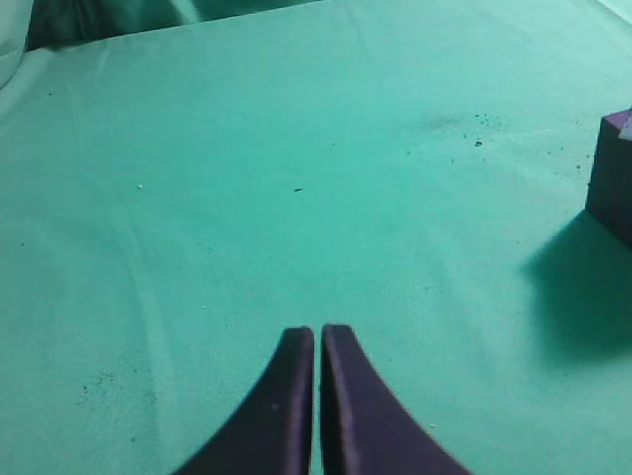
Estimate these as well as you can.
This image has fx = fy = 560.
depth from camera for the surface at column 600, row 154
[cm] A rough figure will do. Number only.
30
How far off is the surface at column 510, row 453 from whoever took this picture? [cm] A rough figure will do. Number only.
23
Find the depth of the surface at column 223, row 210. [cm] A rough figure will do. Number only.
38
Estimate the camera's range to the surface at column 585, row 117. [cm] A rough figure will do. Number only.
40
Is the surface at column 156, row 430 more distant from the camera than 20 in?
no
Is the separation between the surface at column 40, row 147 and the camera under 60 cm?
yes
